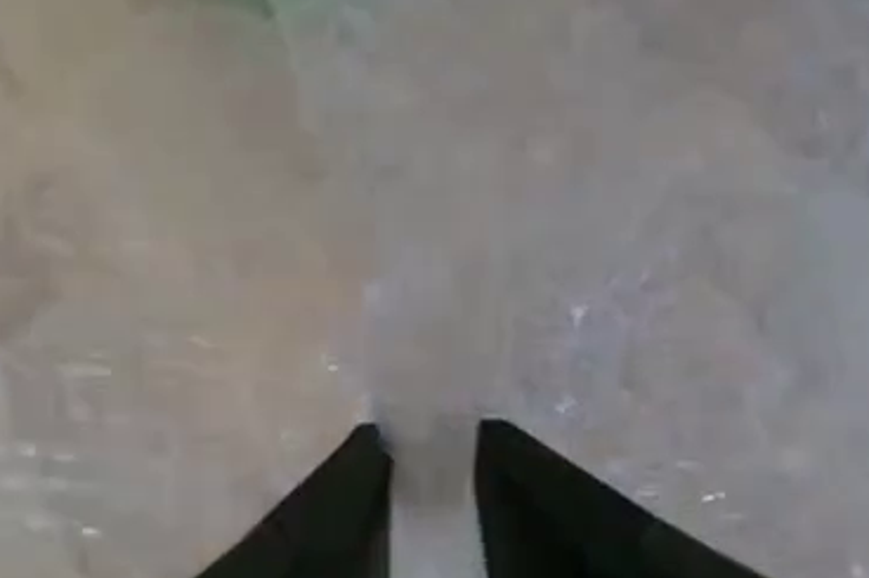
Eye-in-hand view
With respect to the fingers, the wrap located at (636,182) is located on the right.
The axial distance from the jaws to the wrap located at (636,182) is 7.8cm.
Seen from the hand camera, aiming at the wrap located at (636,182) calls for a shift up.
